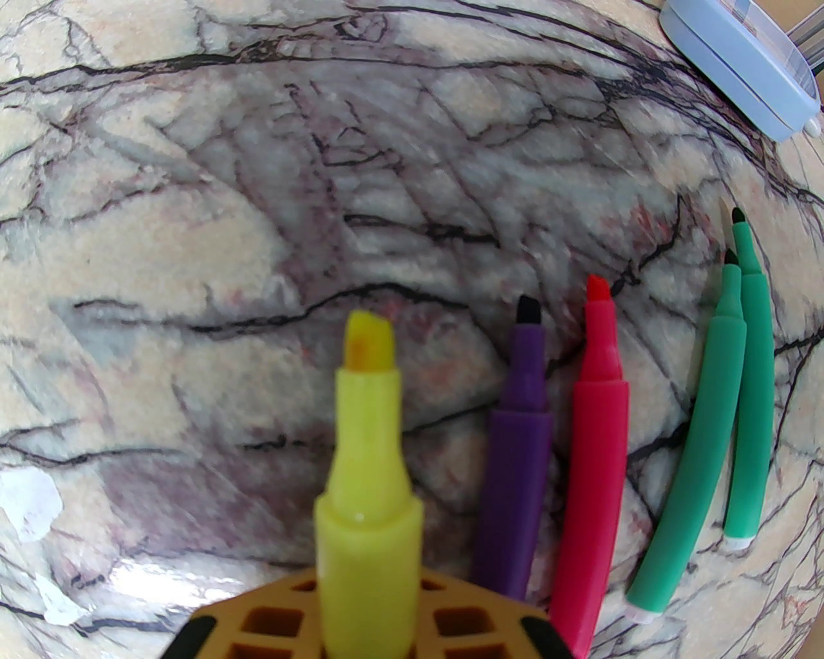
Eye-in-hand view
Quick sanity check: is the yellow marker at (367, 513) closer than 0.7in to the end effector tips?
Answer: No
By how much should the gripper move forward to bring its tips level with the purple marker at (522, 422) in inches?
Answer: 0.4in ahead.
How much higher or lower than the tool line is the purple marker at (522, 422), as seen by the wrist camera in inches?
Answer: About 1.1in up.
I need to center on the purple marker at (522, 422). Shift left or right?
Answer: Right.
